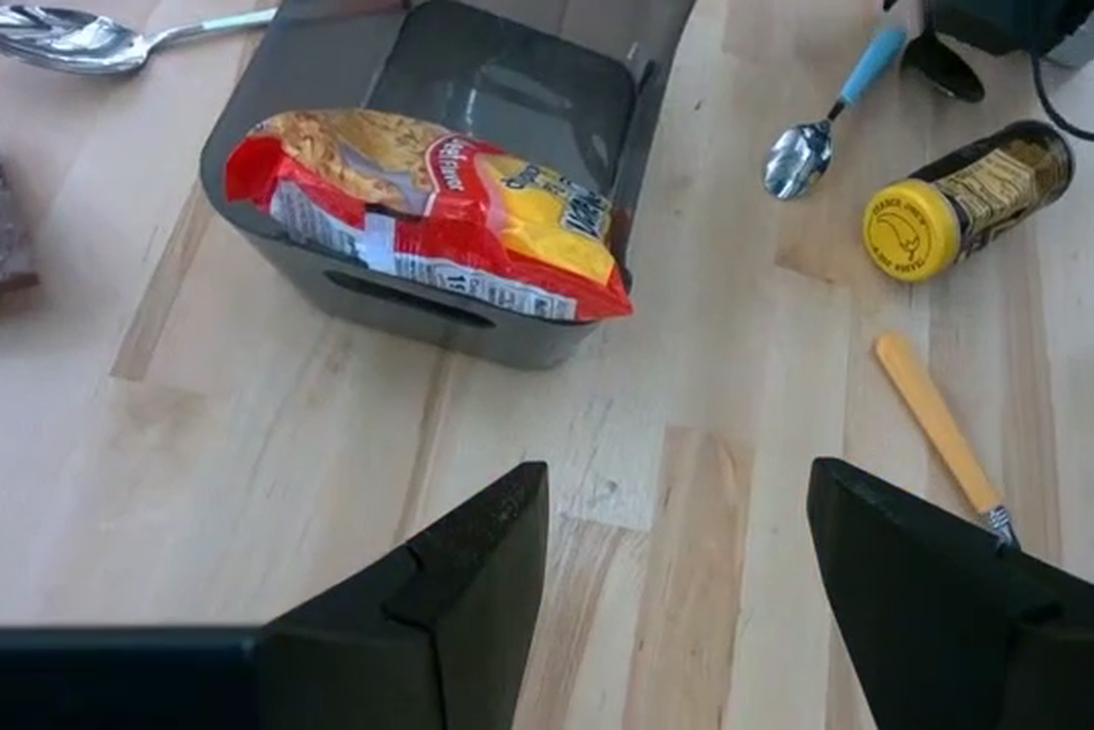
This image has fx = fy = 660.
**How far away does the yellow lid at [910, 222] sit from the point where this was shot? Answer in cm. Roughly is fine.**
The depth is 31 cm.

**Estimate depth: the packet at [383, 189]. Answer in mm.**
I'd estimate 179 mm.

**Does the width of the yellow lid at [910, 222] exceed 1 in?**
Yep.

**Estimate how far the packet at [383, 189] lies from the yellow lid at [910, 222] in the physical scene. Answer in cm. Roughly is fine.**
~24 cm

